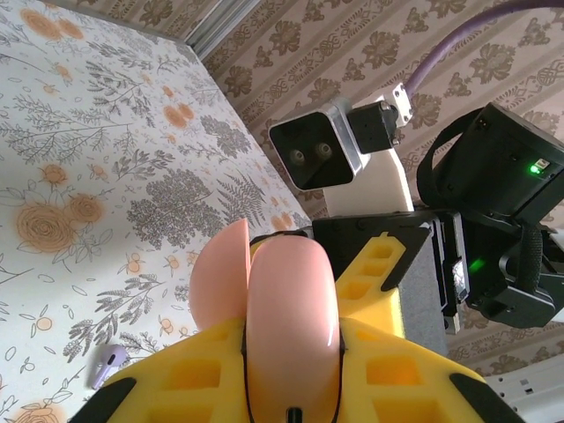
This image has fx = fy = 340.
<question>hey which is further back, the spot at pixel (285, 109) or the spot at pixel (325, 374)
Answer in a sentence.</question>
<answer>Of the spot at pixel (285, 109) and the spot at pixel (325, 374), the more remote from the camera is the spot at pixel (285, 109).</answer>
